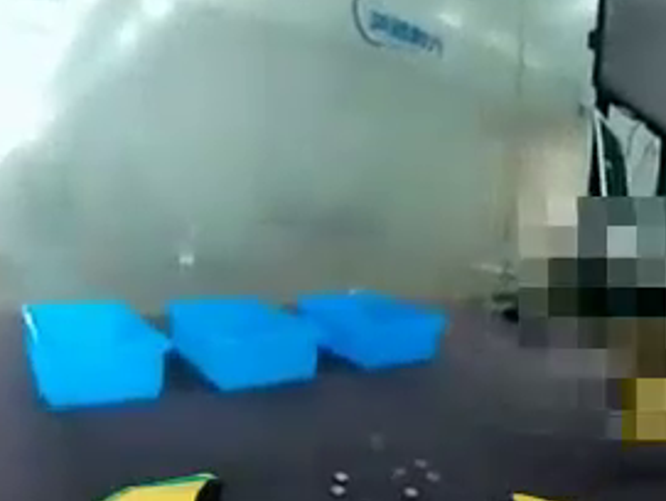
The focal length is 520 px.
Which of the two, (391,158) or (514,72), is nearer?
(391,158)

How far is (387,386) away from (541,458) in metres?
0.192

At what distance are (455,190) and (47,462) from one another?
98.0 cm

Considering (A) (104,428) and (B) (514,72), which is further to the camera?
(B) (514,72)

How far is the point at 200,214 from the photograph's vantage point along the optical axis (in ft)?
2.534

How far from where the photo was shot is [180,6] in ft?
2.272

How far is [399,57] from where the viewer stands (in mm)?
960

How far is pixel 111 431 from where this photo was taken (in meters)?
0.363

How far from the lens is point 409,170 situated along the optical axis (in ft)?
3.344

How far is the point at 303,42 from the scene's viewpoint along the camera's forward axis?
32.64 inches

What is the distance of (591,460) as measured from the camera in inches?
14.37

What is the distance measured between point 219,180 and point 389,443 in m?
0.515

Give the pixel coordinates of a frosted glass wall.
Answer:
[185, 69]

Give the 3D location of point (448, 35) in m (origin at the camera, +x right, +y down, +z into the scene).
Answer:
(0.241, -0.464, 1.035)

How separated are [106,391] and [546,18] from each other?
1382mm

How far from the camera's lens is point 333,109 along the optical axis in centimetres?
88.7

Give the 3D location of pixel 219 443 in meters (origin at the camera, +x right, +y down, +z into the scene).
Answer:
(-0.087, 0.145, 0.371)

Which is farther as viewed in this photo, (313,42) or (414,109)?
(414,109)
